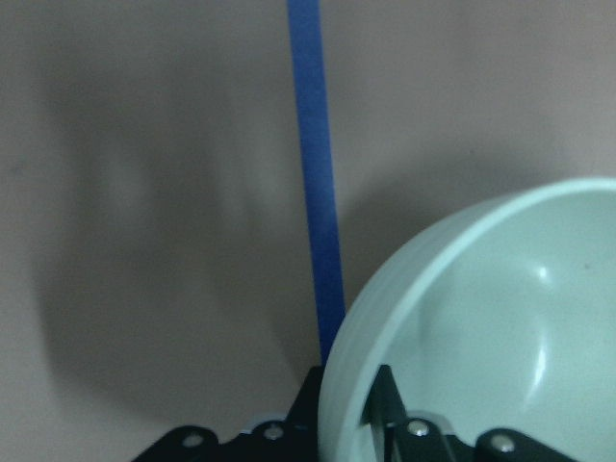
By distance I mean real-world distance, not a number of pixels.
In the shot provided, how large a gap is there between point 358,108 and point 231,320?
8.1cm

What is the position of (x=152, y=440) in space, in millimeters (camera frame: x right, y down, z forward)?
(-51, 68, 145)

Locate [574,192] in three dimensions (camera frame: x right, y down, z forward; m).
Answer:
(0.069, -0.011, 0.117)

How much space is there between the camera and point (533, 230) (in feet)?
0.44

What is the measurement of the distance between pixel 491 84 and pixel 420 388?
0.355 ft

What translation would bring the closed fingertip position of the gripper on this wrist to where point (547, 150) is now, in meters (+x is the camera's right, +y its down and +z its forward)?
(0.076, -0.088, 0.007)

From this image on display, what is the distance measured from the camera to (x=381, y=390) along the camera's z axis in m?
0.14

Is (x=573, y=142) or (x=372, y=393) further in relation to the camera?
(x=573, y=142)

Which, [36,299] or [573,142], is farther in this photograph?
[573,142]

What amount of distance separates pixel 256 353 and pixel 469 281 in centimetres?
7.4

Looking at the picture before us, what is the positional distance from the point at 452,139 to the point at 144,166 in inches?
4.07

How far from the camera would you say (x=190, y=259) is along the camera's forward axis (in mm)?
140

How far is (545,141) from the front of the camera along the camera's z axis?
166 millimetres

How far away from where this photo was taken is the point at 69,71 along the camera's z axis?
0.12 m

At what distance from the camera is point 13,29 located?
0.12 meters

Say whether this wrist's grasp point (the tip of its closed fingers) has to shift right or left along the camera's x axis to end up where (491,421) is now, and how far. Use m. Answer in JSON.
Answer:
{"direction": "right", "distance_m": 0.051}

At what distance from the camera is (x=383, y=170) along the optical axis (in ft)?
0.50

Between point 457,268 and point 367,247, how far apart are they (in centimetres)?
3.1

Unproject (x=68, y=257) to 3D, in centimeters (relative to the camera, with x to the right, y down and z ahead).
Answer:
(-7.1, 0.7, 13.0)

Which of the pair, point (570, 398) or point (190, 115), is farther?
point (570, 398)

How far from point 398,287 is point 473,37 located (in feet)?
0.30

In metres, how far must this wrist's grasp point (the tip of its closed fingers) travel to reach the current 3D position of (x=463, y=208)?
0.08

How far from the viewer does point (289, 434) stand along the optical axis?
11.2 centimetres

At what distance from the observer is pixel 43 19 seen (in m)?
0.12
